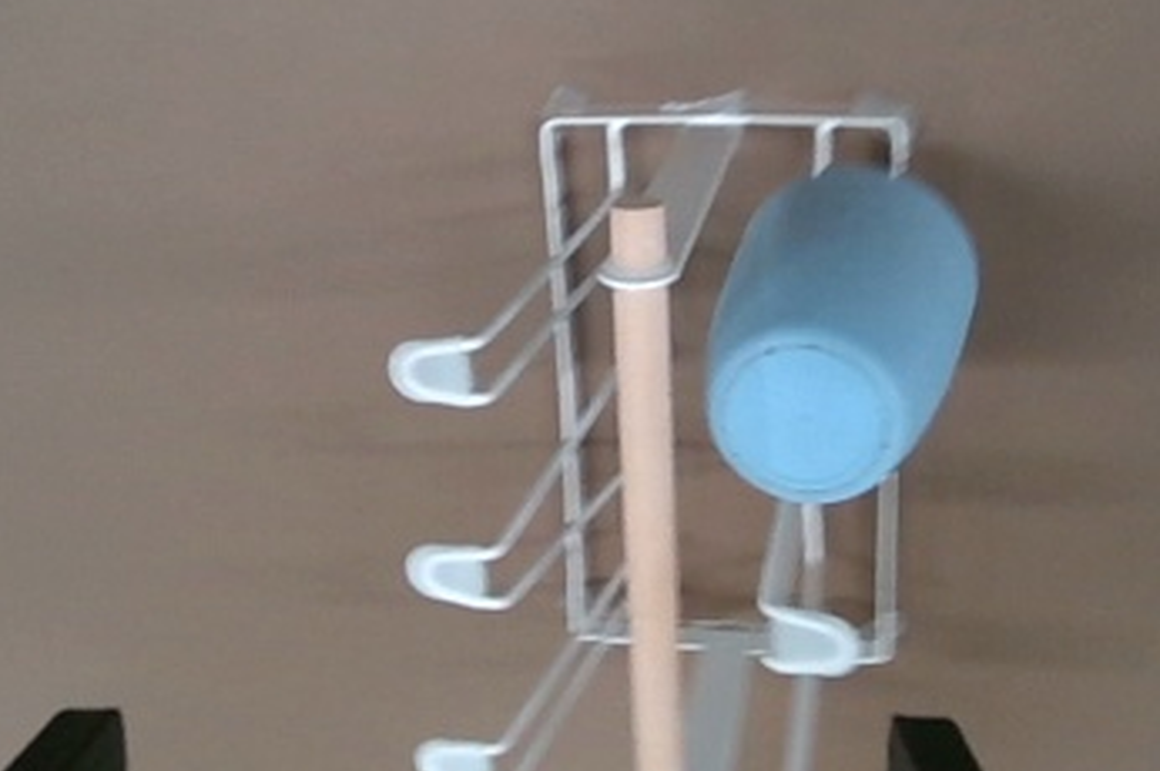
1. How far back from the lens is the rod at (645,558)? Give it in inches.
Roughly 13.7 in.
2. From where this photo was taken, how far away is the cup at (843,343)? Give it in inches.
13.1 in.
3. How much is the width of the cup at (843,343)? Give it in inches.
Maybe 2.7 in.
